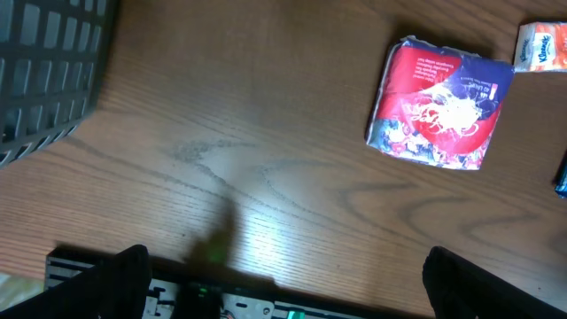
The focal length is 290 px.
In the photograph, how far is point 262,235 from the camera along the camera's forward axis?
392 millimetres

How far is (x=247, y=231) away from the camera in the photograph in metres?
0.389

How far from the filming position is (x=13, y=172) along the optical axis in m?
0.346

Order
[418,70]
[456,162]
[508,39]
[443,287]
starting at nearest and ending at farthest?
[443,287]
[418,70]
[456,162]
[508,39]

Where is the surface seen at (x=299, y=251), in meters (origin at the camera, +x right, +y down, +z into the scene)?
(0.021, 0.127, 0.403)

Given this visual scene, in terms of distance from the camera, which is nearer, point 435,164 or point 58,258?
point 435,164

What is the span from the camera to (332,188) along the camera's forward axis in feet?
1.258

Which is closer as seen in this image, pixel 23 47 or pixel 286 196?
pixel 23 47

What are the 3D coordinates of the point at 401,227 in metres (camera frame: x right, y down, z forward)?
(0.165, 0.095, 0.406)

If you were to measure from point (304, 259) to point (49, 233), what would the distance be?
338 millimetres

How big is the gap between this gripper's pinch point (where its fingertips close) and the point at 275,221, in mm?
298

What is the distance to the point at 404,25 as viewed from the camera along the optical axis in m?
0.339

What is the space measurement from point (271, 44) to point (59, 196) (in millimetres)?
323

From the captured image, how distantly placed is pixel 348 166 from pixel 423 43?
0.535ft

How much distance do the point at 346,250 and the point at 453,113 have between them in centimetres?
22.5

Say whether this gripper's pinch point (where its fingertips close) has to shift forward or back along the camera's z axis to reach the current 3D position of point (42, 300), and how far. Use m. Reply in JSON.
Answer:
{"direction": "back", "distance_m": 0.036}

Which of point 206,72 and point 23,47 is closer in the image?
point 23,47

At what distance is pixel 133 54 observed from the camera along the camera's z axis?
1.065 feet

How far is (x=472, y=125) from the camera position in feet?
1.024

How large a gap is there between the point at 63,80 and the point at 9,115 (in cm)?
6.5

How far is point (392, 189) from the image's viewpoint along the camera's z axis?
1.280ft

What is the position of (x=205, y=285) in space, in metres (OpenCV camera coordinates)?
(-0.105, 0.165, 0.377)

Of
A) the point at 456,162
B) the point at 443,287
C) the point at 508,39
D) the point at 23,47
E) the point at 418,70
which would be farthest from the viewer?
the point at 508,39

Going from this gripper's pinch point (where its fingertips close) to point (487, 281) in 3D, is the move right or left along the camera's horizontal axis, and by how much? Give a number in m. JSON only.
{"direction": "right", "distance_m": 0.050}

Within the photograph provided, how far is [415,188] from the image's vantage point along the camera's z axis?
1.287 feet

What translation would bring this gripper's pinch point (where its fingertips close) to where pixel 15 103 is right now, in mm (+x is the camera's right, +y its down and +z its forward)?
(-185, -73, 101)

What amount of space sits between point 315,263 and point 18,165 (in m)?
0.398
